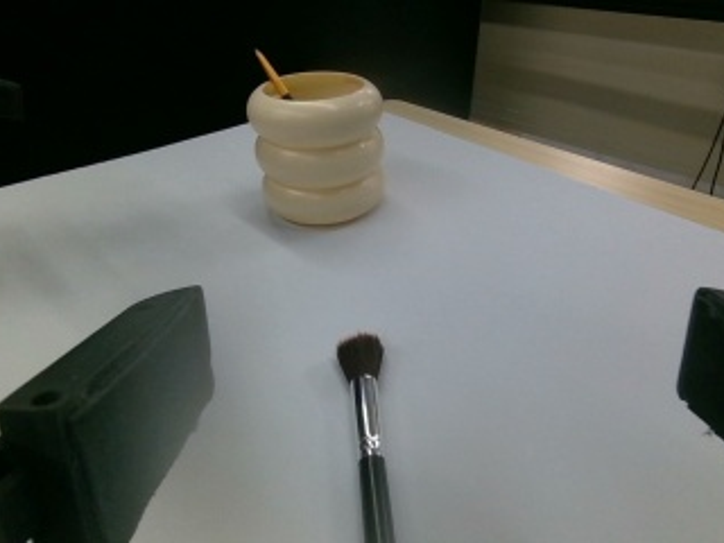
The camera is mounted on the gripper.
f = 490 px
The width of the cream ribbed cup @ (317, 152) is 4 inches.
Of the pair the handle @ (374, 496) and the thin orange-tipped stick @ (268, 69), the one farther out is the thin orange-tipped stick.
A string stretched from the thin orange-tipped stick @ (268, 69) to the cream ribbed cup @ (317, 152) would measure 3 inches.
